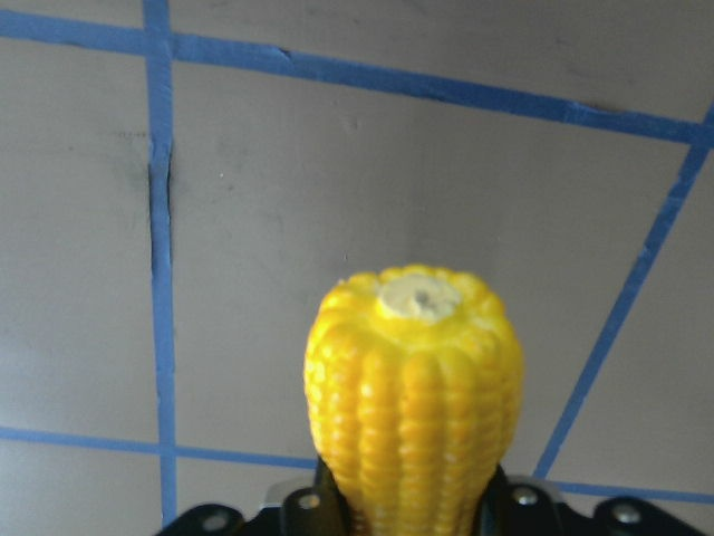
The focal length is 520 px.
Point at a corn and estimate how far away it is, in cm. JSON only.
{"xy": [415, 363], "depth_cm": 9.5}
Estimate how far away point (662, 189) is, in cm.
24.2
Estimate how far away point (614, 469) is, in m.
0.338
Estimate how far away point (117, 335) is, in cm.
27.6
